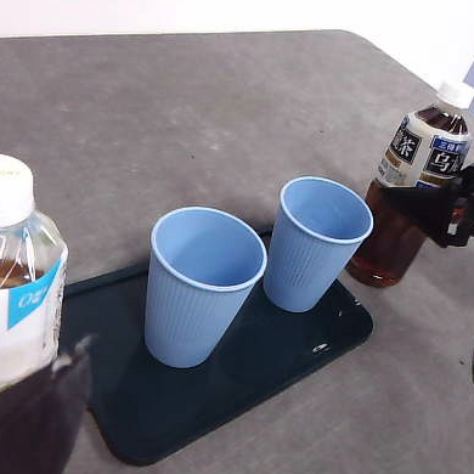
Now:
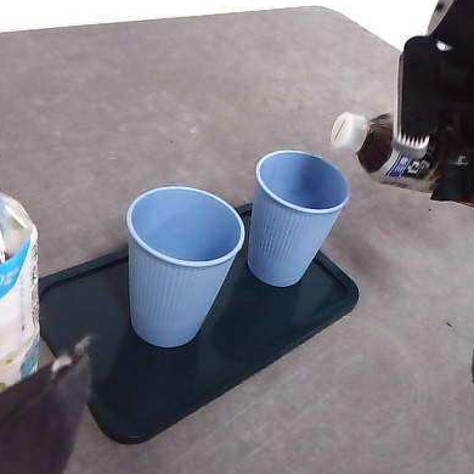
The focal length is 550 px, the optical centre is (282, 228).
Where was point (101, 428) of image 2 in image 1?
[109, 448]
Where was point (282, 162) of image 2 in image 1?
[306, 189]
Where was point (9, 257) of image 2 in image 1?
[39, 275]
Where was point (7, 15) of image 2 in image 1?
[39, 20]
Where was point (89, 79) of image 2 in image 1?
[115, 89]
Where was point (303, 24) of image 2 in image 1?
[327, 47]
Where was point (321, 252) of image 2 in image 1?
[338, 280]
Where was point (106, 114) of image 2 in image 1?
[130, 126]
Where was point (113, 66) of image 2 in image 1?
[139, 77]
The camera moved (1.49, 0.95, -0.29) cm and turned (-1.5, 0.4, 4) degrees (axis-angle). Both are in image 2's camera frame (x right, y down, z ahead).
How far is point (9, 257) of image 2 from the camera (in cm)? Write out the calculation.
Same point in image 1: (39, 275)
Lens distortion: small
Without the rotation = (39, 275) rotated by (1.5, -0.4, -4) degrees = (38, 278)
Disparity in x = 38 - 9 = 29 px
Pixels from centre = 38 - 282 = -244 px
Depth = (focal length · move right - pixels from centre · move ahead) / disparity = (550 · 1.49 - (-244) · (-0.29)) / 29 = (819.5 - 70.76) / 29 = 748.74 / 29 = 25.8 cm
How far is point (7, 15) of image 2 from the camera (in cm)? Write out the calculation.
Same point in image 1: (39, 20)
Lens distortion: small
Without the rotation = (39, 20) rotated by (1.5, -0.4, -4) degrees = (17, 21)
Disparity in x = 17 - 7 = 10 px
Pixels from centre = 17 - 282 = -265 px
Depth = (focal length · move right - pixels from centre · move ahead) / disparity = (550 · 1.49 - (-265) · (-0.29)) / 10 = (819.5 - 76.85) / 10 = 742.65 / 10 = 74.3 cm
